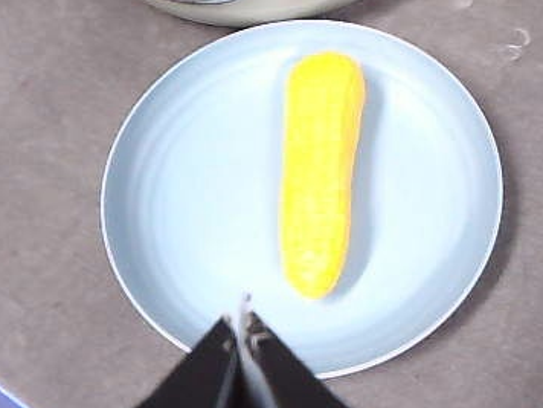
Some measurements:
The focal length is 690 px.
The camera's distance to the spot at pixel (255, 126) comes out to 380 mm.
The camera's distance to the spot at pixel (99, 211) comes out to 377 mm.
The camera's distance to the spot at pixel (157, 54) comes out to 420 mm.
The camera's distance to the spot at pixel (63, 332) comes out to 349 mm.
The camera's distance to the spot at pixel (269, 57) comes out to 389 mm.
The camera's distance to the spot at pixel (526, 92) comes out to 375 mm.
The spot at pixel (86, 404) is at a depth of 331 mm.
In the real scene, the spot at pixel (269, 57) and the spot at pixel (255, 126) are separated by 42 mm, point to point.
